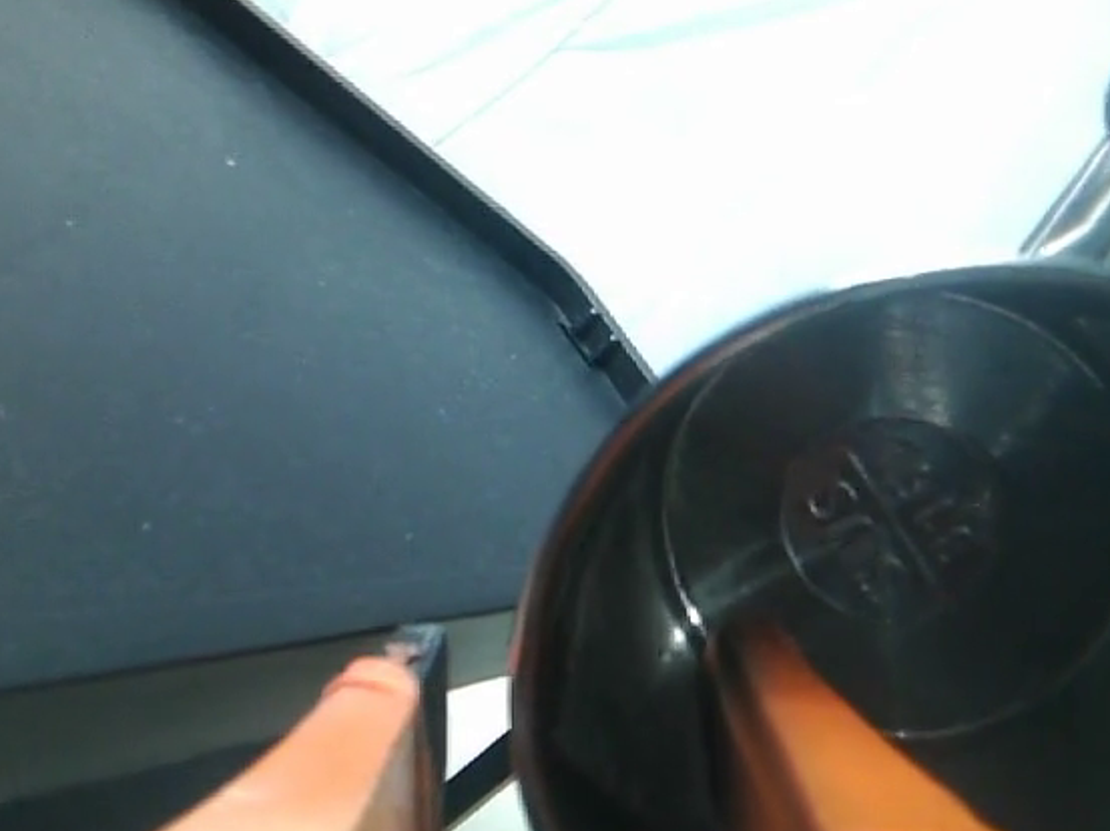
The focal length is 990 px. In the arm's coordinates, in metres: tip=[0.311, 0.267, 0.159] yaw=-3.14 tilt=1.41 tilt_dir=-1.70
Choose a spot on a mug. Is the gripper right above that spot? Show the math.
Mug: at (896, 512)
Where the gripper would land: (586, 696)
Gap right in the image ≈ 0.022 m
Gap up in the image ≈ 0.018 m
Image right, in the arm's axes = (cos(yaw), sin(yaw)) = (cos(-3.14), sin(-3.14)) = (-1.000, -0.002)
Image up, in the arm's axes = (-sin(yaw), cos(yaw)) = (0.002, -1.000)
Move = gap right · image right + gap up · image up = 0.022 · (-1.000, -0.002) + 0.018 · (0.002, -1.000) = (-0.022, -0.018) m
New position = tip + move = (0.311, 0.267) + (-0.022, -0.018) = (0.289, 0.249) m
Length of the move = √((-0.022)² + (-0.018)²) = 0.028 m
Lined up (within 0.02 m)? 0.028 ≥ 0.02, so no
